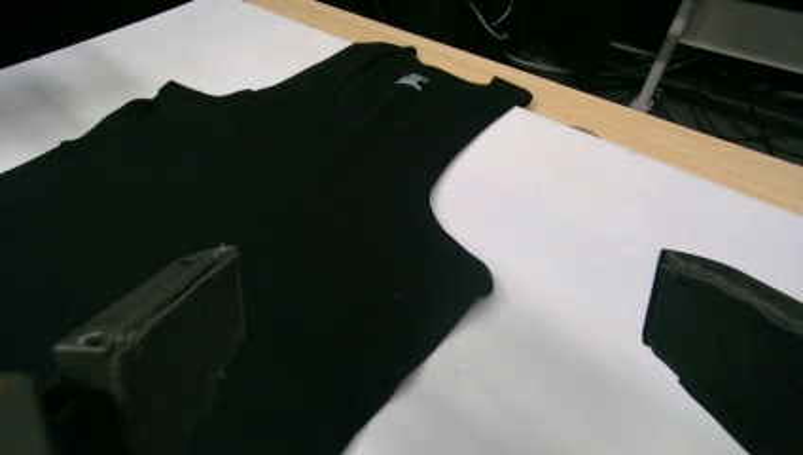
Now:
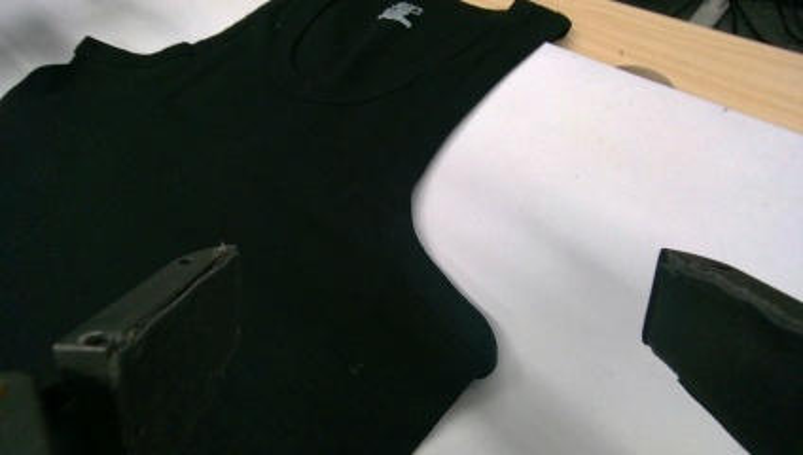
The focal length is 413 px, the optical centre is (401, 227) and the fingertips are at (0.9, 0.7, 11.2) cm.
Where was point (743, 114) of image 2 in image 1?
[643, 156]
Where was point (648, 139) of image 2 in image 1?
[585, 167]
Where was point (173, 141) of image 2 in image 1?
[246, 155]
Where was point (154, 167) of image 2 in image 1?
[232, 172]
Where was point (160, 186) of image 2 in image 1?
[237, 185]
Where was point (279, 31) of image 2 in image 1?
[323, 86]
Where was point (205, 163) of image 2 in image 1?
[272, 171]
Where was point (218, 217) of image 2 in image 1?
[284, 206]
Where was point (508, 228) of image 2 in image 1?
[495, 215]
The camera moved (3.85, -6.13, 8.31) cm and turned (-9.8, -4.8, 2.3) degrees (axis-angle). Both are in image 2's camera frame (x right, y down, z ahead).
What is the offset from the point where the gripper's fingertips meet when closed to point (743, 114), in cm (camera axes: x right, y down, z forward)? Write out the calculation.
Match in image 1: (643, 156)
Lens distortion: small
Corrected for the turn = (643, 156) rotated by (9.8, 4.8, -2.3) degrees = (701, 62)
Disparity in y = 62 - 114 = -52 px
Pixels from centre = 62 - 227 = -165 px
Depth = (focal length * move down - pixels from centre * move ahead) / disparity = (413 * (-6.13) - (-165) * 8.31) / (-52) = (-2531.69 - (-1371.15)) / (-52) = -1160.54 / (-52) = 22.3 cm
Right of the camera ~ 18.7 cm
Down from the camera ~ -6.2 cm
From the fingertips = (right, down, depth) - fingertips = (18.7, -6.2, 22.3) - (0.9, 0.7, 11.2) = (17.8, -6.9, 11.1) cm
Would the fingertips close on that exact spot? no
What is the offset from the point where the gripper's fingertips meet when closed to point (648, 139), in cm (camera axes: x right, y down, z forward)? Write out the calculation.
Match in image 1: (585, 167)
Lens distortion: small
Corrected for the turn = (585, 167) rotated by (9.8, 4.8, -2.3) degrees = (633, 79)
Disparity in y = 79 - 139 = -60 px
Pixels from centre = 79 - 227 = -148 px
Depth = (focal length * move down - pixels from centre * move ahead) / disparity = (413 * (-6.13) - (-148) * 8.31) / (-60) = (-2531.69 - (-1229.88)) / (-60) = -1301.81 / (-60) = 21.7 cm
Right of the camera = (x - centre x) * depth / focal length = (648 - 401) * 21.7 / 413 = 13.0 cm
Down from the camera = (y - centre y) * depth / focal length = (139 - 227) * 21.7 / 413 = -4.6 cm
From the fingertips = (right, down, depth) - fingertips = (13.0, -4.6, 21.7) - (0.9, 0.7, 11.2) = (12.1, -5.3, 10.5) cm
Would the fingertips close on that exact spot? no
